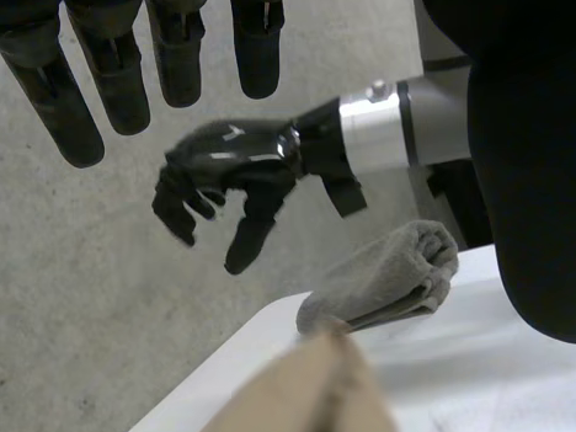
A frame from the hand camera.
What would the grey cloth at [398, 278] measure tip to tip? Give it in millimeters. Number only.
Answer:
242
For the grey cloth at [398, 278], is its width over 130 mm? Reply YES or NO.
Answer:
NO
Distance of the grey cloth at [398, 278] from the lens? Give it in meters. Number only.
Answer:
0.591
